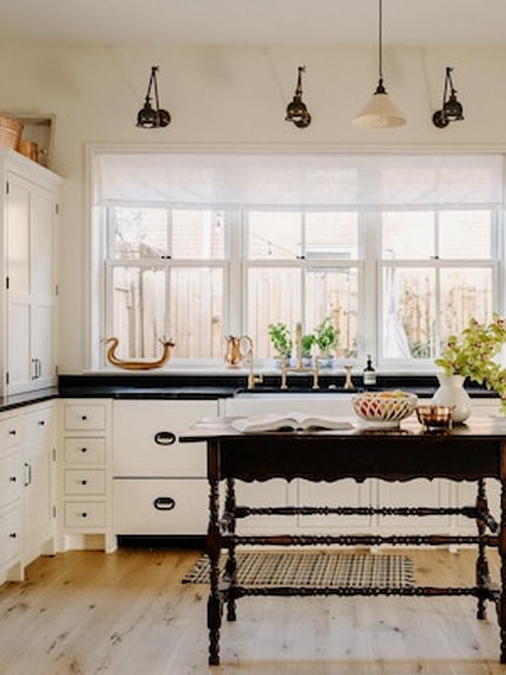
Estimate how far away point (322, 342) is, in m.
4.91
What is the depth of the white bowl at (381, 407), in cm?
300.4
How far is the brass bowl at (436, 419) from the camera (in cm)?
288.7
